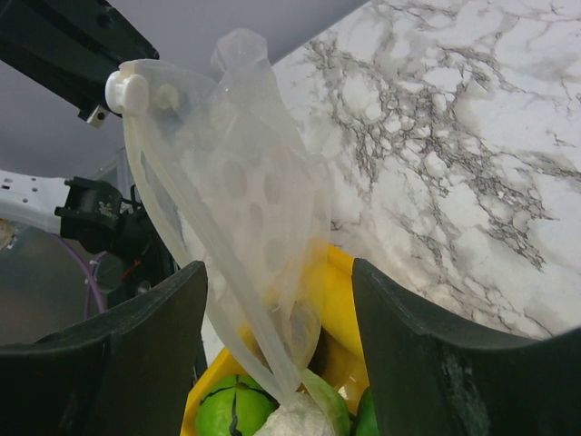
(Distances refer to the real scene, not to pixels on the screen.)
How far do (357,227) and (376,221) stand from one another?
0.02m

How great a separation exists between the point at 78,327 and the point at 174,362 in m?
0.03

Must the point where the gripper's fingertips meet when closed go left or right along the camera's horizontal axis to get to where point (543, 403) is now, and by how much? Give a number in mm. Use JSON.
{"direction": "right", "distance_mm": 35}

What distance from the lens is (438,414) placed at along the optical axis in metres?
0.07

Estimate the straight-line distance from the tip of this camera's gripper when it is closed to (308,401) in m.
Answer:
0.20

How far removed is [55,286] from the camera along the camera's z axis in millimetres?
638

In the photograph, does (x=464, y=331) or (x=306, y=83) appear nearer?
(x=464, y=331)

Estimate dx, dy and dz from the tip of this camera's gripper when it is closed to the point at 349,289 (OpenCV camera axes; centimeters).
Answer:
(6.1, 4.9, 20.3)

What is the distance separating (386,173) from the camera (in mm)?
461

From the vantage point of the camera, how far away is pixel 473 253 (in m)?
0.37

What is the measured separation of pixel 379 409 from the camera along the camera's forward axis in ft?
0.34

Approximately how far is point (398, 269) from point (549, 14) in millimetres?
402

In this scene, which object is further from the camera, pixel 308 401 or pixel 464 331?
pixel 308 401

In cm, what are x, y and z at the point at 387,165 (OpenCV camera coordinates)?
(12.3, -7.1, 46.6)

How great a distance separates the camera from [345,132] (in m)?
0.52

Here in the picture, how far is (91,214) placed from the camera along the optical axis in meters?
0.47

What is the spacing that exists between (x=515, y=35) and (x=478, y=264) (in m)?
0.34

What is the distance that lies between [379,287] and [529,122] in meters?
0.41

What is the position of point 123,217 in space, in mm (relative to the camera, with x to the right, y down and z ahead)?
(-253, -4, 529)

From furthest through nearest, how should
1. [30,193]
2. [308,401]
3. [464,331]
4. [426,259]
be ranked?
[30,193] > [426,259] > [308,401] > [464,331]

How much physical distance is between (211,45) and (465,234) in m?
0.56

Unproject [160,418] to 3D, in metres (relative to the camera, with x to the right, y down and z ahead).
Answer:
(-0.036, 0.054, 0.096)

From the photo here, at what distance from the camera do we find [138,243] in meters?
0.56

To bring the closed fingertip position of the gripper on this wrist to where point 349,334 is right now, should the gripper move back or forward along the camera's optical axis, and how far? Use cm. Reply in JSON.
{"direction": "forward", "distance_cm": 18.5}

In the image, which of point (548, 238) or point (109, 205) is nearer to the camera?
point (548, 238)

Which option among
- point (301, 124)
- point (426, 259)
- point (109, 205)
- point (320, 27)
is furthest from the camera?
point (320, 27)

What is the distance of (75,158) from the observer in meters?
0.75
